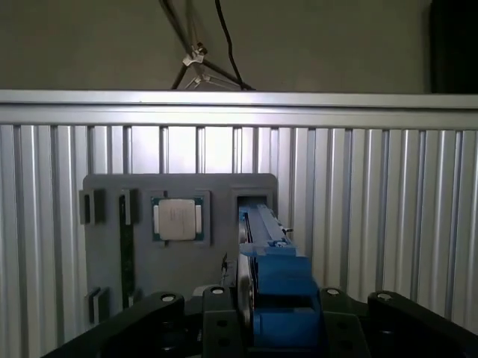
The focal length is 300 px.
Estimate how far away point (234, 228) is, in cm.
31.5
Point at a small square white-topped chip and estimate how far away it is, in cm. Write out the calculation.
Location: (175, 219)
Opposite edges: (154, 220), (195, 220)
Span in the image = 195 - 154 = 41 px
Actual span ≈ 4.2 cm
Distance from the camera = focal length · actual span / span in the image = 300 · 4.2 / 41 = 30.7 cm
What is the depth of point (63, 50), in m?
1.101
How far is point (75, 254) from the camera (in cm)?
32.1
